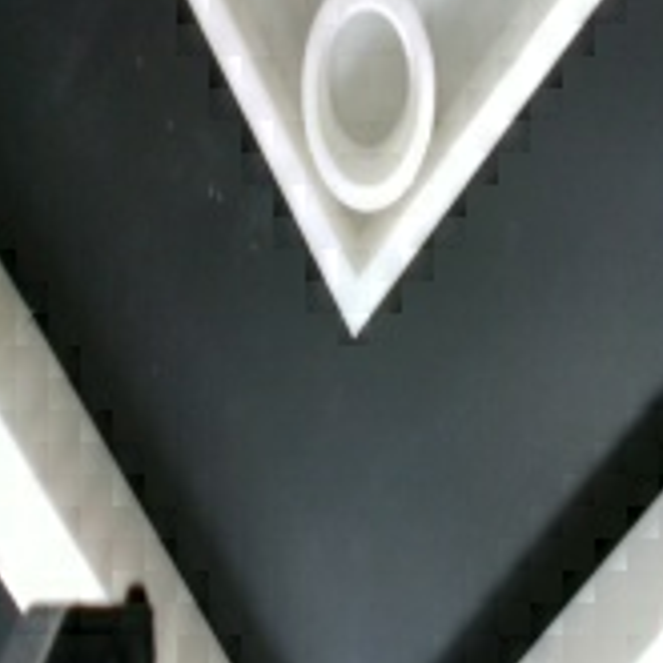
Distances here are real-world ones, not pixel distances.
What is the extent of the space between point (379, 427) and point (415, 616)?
40mm

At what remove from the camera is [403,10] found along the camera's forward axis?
0.15 m

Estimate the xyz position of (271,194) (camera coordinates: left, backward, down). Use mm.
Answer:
(17, -185, -22)

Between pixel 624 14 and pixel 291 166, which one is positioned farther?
pixel 624 14

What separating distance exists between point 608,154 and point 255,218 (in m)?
0.10

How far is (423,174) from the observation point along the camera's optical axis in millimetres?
156

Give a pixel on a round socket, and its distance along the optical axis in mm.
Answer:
(363,74), 174 mm

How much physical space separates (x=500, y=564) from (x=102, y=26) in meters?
0.15

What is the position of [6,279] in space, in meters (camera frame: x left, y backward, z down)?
(0.091, -0.185, -0.008)

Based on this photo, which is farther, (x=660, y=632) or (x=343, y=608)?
(x=343, y=608)

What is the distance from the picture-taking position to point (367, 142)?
0.577 feet

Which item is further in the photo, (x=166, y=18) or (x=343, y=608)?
(x=343, y=608)

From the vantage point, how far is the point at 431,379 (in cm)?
19.3

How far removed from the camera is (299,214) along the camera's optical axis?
0.506 feet

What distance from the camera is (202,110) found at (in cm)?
18.1

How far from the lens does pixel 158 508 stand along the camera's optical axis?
202 millimetres

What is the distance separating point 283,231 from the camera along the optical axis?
0.611 feet

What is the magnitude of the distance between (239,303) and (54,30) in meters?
0.07
